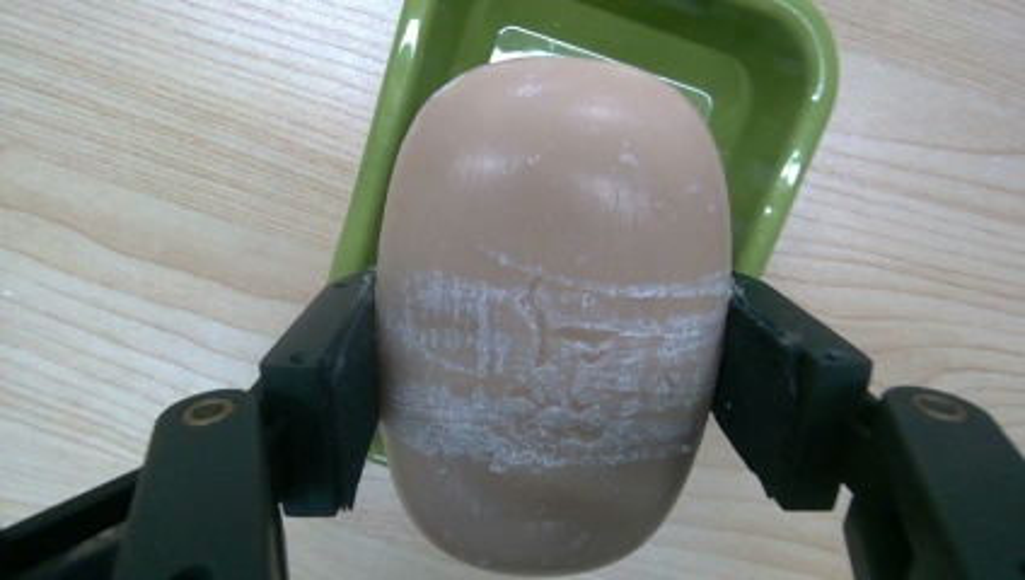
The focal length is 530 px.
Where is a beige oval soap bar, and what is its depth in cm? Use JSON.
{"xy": [552, 264], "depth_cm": 7.0}
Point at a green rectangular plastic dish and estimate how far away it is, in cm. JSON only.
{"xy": [740, 51], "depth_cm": 12.1}
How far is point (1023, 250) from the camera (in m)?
0.15
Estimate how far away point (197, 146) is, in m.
0.15
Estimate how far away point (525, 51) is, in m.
0.13
